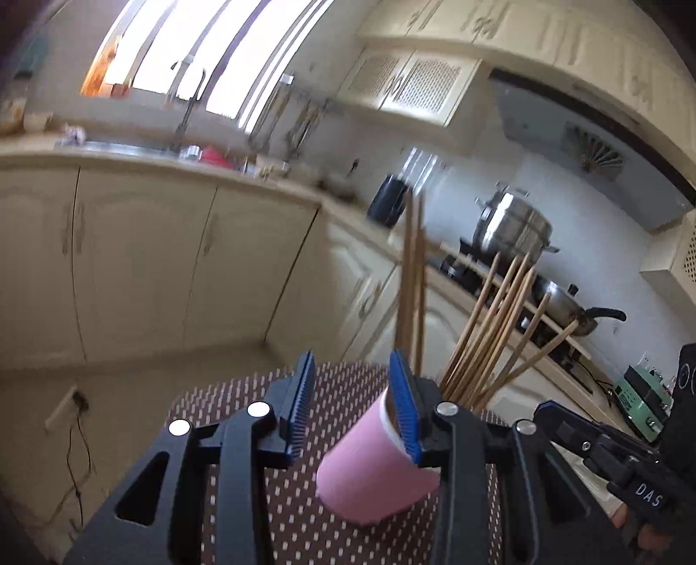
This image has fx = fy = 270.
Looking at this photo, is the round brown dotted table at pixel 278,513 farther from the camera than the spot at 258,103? No.
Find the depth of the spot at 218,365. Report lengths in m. The spot at 218,365 appears at a camera distance of 0.997 m.
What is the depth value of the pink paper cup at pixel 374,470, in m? From the lens, the pink paper cup at pixel 374,470 is about 0.138 m away.
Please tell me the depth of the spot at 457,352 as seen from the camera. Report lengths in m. The estimated depth of the spot at 457,352 from the camera is 0.191 m.
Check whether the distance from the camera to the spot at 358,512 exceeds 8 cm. Yes.
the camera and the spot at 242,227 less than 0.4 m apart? No.
